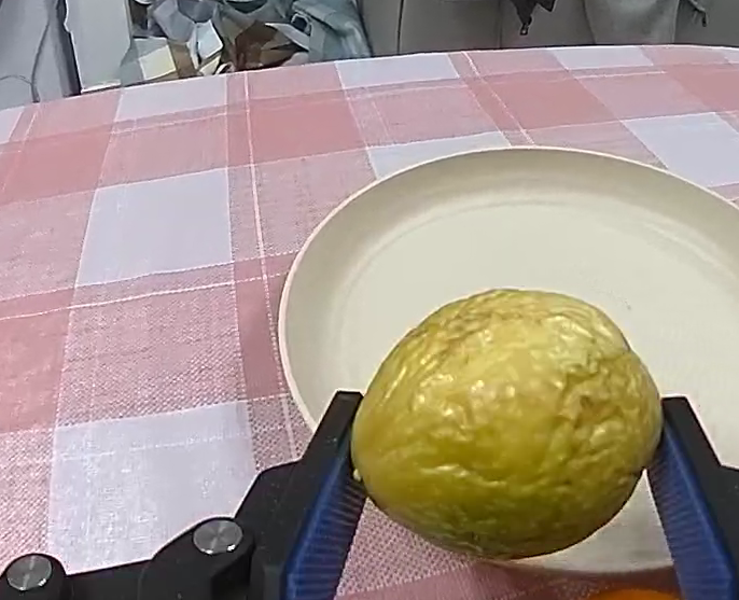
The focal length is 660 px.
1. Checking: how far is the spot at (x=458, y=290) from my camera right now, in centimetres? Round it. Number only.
24
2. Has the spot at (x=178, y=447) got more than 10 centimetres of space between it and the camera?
Yes
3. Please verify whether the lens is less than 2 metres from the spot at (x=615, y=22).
Yes
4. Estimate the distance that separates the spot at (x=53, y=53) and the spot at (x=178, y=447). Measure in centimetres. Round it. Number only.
104
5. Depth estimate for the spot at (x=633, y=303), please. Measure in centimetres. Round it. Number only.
23
